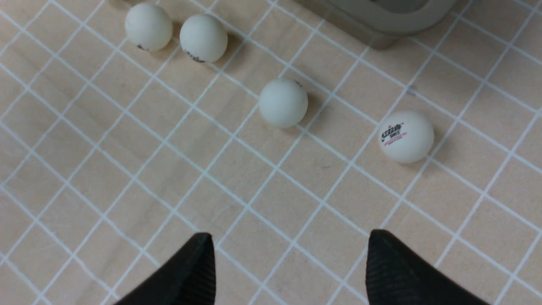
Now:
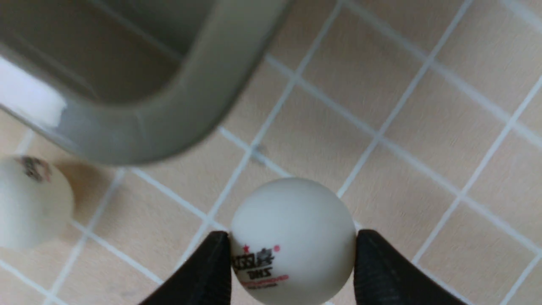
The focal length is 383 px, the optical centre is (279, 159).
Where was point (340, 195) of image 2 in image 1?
[460, 115]
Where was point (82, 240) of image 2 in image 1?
[301, 135]
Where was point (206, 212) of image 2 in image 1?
[378, 121]
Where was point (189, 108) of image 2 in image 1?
[432, 10]
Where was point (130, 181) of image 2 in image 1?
[333, 103]
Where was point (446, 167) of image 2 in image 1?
[525, 101]
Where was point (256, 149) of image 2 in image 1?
[410, 87]
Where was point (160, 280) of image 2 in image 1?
[346, 159]
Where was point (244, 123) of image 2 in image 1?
[403, 72]
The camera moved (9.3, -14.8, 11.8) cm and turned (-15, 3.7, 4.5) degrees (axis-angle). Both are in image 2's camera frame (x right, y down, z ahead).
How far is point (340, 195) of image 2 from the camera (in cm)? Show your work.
In image 1: (460, 115)
Lens distortion: small
With the camera's turn undone = (460, 115) rotated by (15, -3.7, -4.5) degrees = (434, -4)
Parallax in y = -4 - 195 = -199 px
Pixels from centre = -4 - 159 = -163 px
Depth = (focal length * move down - pixels from centre * move ahead) / parallax = (383 * (-14.8) - (-163) * 11.8) / (-199) = (-5668.4 - (-1923.4)) / (-199) = -3745 / (-199) = 18.8 cm
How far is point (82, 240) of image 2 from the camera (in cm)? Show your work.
In image 1: (301, 135)
Lens distortion: small
With the camera's turn undone = (301, 135) rotated by (15, -3.7, -4.5) degrees = (270, 30)
Parallax in y = 30 - 240 = -210 px
Pixels from centre = 30 - 159 = -129 px
Depth = (focal length * move down - pixels from centre * move ahead) / parallax = (383 * (-14.8) - (-129) * 11.8) / (-210) = (-5668.4 - (-1522.2)) / (-210) = -4146.2 / (-210) = 19.7 cm
